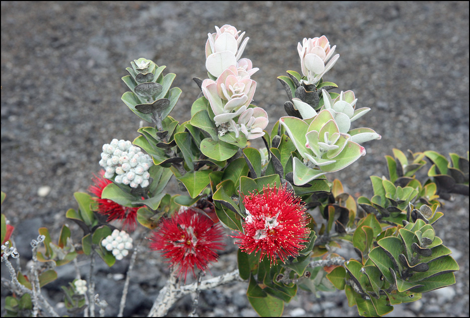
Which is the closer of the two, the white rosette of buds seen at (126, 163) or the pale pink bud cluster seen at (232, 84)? The pale pink bud cluster
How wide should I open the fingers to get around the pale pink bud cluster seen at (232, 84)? 4.1 centimetres
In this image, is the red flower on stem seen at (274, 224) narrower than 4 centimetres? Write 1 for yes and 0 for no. 0
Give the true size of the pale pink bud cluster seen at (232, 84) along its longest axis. 8.8 centimetres
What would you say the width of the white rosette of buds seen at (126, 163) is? 4.9 centimetres
